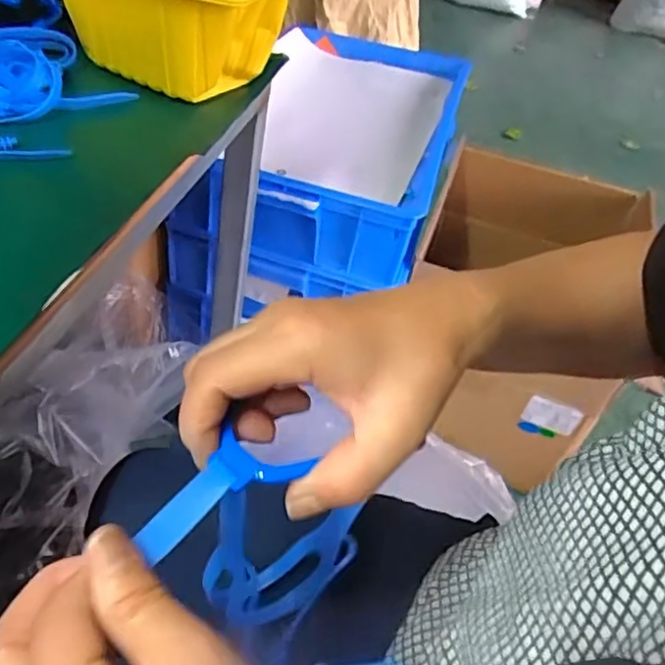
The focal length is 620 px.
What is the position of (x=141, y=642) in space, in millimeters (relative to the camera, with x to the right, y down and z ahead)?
(-57, 93, 186)

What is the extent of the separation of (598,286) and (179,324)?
0.867m

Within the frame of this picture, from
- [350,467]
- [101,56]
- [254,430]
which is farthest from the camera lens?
[101,56]

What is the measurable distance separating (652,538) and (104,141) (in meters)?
0.537

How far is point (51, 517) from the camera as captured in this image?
0.873m

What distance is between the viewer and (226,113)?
0.631m

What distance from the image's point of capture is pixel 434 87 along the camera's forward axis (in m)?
1.249

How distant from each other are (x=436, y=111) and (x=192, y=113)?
748mm

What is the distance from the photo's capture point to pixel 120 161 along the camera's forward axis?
1.942 ft

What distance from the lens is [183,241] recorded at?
0.993m

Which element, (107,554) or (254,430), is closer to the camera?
(107,554)

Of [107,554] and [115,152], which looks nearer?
[107,554]

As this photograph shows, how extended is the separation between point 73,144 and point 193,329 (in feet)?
1.865

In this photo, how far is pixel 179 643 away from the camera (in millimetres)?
184

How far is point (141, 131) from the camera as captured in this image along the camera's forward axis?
0.586 meters

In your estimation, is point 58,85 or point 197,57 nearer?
point 58,85

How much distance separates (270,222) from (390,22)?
959 millimetres

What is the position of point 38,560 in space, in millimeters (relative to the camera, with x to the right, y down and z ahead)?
(-402, 311, 829)

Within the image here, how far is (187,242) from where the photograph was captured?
0.997 meters

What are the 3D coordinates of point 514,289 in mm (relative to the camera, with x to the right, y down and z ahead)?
(78, -19, 283)

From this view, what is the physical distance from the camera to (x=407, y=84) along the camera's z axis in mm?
1257

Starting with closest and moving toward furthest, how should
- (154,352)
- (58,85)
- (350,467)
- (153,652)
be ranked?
(153,652) → (350,467) → (58,85) → (154,352)

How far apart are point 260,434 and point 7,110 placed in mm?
442
